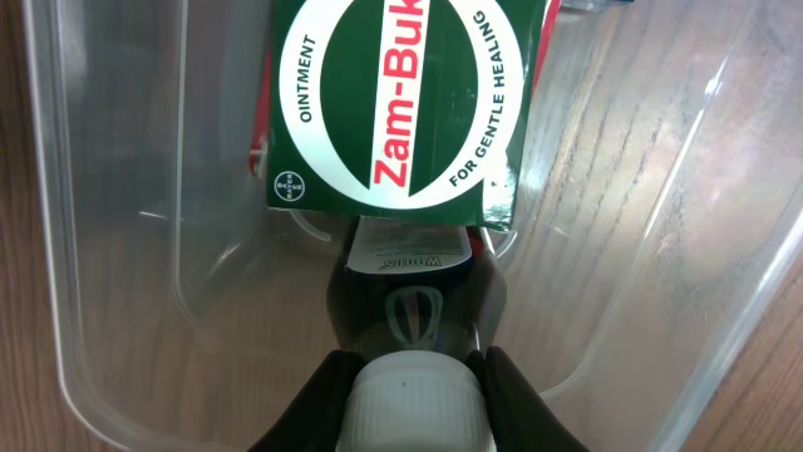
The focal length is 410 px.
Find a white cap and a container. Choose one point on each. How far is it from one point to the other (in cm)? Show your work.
White cap: at (417, 402), depth ~ 7.1 cm
Container: at (648, 258), depth ~ 18.1 cm
Difference in the image plane ~ 10.8 cm
Depth difference = 18.1 - 7.1 = 11.0 cm
Distance = sqrt(difference in the image plane**2 + depth difference**2) = sqrt(10.8**2 + 11.0**2) = 15.4 cm
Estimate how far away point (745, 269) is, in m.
0.183
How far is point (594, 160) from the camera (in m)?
0.167
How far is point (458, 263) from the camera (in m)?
0.104
